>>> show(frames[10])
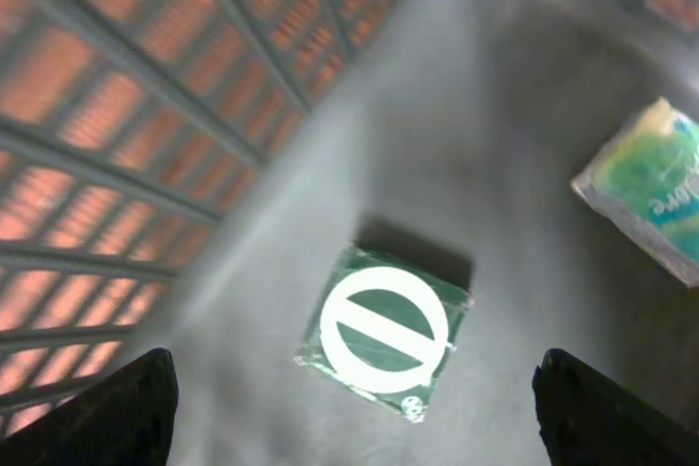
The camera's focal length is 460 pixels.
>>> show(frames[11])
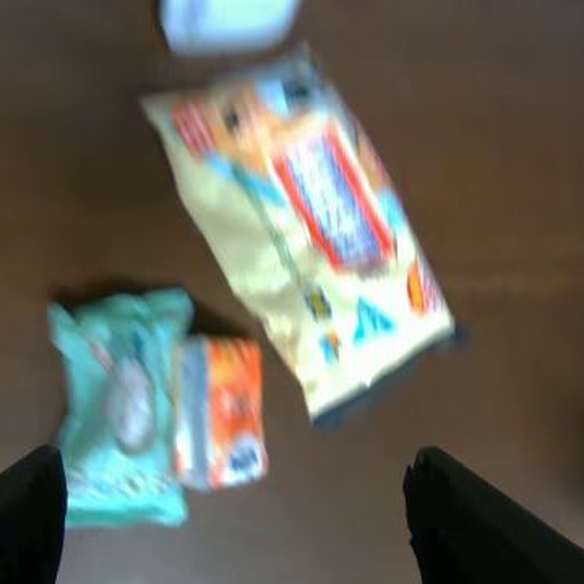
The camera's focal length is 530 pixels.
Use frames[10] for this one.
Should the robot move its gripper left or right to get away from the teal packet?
left
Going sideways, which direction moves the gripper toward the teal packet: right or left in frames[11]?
left
